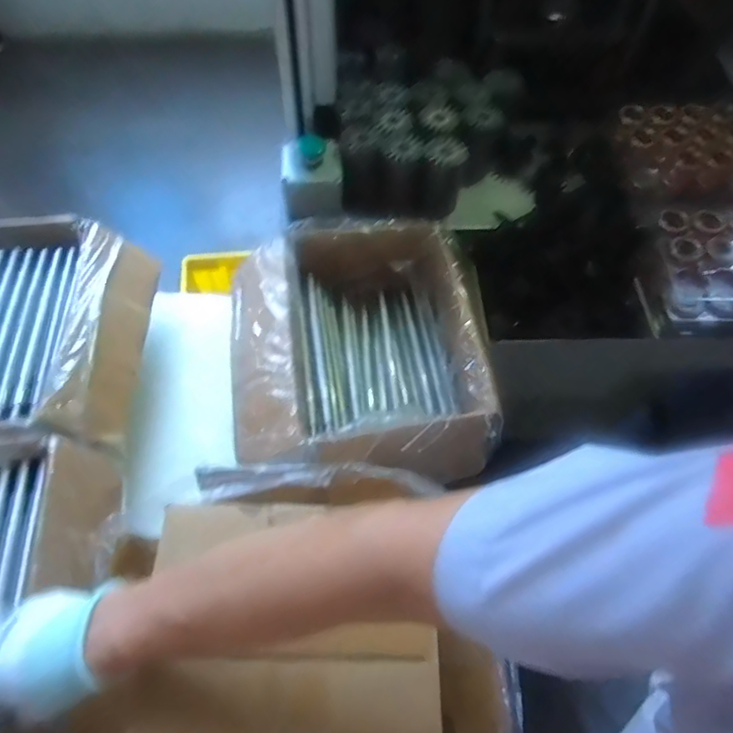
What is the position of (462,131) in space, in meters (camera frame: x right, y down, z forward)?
(0.122, -0.300, 0.684)

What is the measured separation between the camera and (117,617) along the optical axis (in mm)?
345

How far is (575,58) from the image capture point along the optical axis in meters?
0.749

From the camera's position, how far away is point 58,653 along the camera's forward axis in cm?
35.3

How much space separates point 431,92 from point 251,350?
41.6 centimetres

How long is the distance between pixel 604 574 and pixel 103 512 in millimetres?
494

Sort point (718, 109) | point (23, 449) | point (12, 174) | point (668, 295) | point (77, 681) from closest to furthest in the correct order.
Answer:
point (77, 681), point (23, 449), point (668, 295), point (718, 109), point (12, 174)

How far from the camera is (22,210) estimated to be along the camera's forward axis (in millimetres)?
2021

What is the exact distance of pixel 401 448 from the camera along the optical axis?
527mm

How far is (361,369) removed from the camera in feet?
2.250

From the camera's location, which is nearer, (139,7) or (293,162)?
(293,162)

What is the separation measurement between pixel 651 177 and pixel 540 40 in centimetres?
24.0

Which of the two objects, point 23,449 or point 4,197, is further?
point 4,197

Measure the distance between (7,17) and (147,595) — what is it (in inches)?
107.73

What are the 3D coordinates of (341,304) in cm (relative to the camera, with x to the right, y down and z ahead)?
(-3.4, -8.3, 71.6)

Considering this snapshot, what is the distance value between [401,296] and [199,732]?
1.750ft

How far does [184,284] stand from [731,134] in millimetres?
1322

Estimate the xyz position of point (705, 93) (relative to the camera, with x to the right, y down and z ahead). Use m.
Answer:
(0.568, -0.457, 0.899)

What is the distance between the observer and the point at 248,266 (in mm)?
678

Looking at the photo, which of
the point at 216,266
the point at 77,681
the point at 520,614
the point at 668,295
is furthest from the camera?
the point at 216,266

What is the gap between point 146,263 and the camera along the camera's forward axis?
69.1cm

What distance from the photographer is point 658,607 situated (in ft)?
0.644

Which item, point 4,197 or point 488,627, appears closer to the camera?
point 488,627
